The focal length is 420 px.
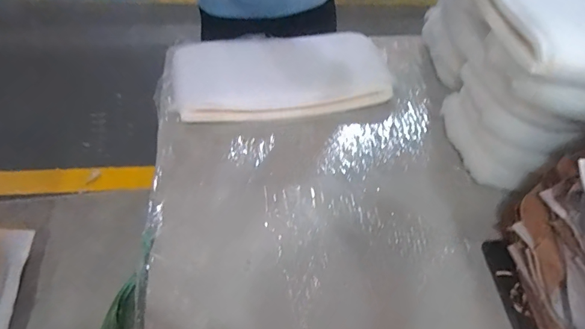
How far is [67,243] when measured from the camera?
1506 mm

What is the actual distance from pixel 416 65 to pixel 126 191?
1.196 m

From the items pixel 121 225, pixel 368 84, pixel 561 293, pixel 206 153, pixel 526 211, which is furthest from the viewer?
pixel 121 225

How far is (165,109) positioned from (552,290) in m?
0.762

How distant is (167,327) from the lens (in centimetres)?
62.8

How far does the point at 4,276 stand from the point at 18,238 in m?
0.120

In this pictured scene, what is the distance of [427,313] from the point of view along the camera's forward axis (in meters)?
0.663

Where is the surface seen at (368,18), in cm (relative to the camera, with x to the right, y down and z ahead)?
(46.1, -88.3, 254.0)

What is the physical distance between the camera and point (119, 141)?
6.572 feet

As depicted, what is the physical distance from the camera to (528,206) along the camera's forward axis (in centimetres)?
63.8

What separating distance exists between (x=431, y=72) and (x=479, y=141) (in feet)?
0.932

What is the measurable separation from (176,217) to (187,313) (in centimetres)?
17.4

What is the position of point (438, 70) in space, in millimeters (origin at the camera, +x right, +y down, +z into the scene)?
(337, -216, 969)

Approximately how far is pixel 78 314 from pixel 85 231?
295 mm

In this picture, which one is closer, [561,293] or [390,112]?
[561,293]

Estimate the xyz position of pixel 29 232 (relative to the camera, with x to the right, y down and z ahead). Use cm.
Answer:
(-86.3, 22.2, 137.6)

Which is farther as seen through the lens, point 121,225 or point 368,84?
point 121,225

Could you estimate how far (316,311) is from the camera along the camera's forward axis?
2.214 feet

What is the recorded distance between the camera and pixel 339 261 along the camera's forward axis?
0.721m

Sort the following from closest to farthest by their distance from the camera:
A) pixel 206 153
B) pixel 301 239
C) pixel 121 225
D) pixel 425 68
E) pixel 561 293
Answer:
pixel 561 293, pixel 301 239, pixel 206 153, pixel 425 68, pixel 121 225

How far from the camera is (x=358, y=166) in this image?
0.854 m

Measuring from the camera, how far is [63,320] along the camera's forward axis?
1.386 meters

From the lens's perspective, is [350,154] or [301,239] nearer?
[301,239]
